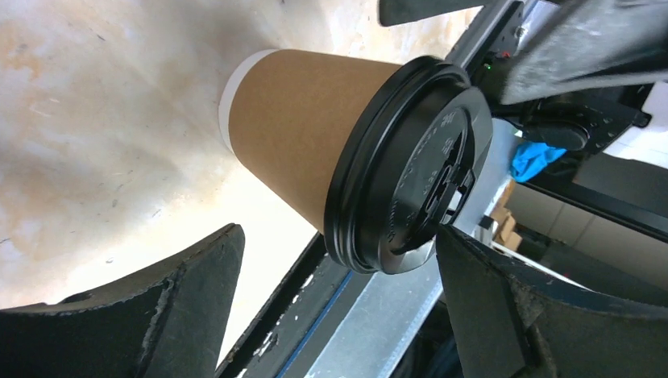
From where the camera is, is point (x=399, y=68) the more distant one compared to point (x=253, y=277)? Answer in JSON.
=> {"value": false}
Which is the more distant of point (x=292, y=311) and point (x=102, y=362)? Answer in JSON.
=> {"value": "point (x=292, y=311)"}
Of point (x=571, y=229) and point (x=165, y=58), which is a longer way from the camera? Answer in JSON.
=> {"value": "point (x=571, y=229)"}
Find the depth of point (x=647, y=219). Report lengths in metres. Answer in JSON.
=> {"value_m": 3.632}
